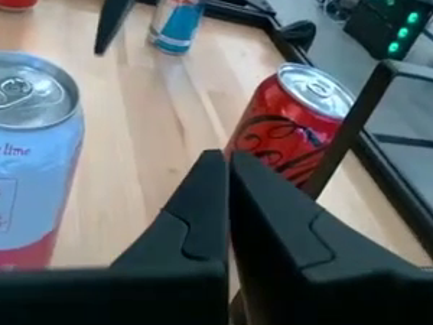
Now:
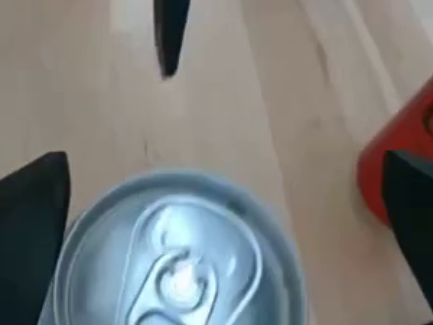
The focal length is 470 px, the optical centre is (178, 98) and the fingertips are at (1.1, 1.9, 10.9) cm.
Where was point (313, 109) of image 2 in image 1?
[172, 162]
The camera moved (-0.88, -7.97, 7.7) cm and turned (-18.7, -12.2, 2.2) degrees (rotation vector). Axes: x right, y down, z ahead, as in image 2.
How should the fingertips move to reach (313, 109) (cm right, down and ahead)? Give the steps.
Match in image 1: (172, 162)
Lens distortion: small
Corrected for the turn = (172, 162) rotated by (18.7, 12.2, -2.2) degrees = (274, 4)
Shift in y = 4 − 109 = -105 px
Pixels from centre = 4 − 98 = -94 px
Depth = (focal length × move down − pixels from centre × move ahead) ÷ shift = (470 × (-7.97) − (-94) × 7.7) ÷ (-105) = (-3745.9 − (-723.8)) ÷ (-105) = -3022.1 ÷ (-105) = 28.8 cm
Right of the camera = (x − centre x) × depth ÷ focal length = (313 − 178) × 28.8 ÷ 470 = 8.3 cm
Down from the camera = (y − centre y) × depth ÷ focal length = (109 − 98) × 28.8 ÷ 470 = 0.7 cm
From the fingertips = (right, down, depth) − fingertips = (8.3, 0.7, 28.8) − (1.1, 1.9, 10.9) = (7.2, -1.2, 17.9) cm
Between the fingers? no
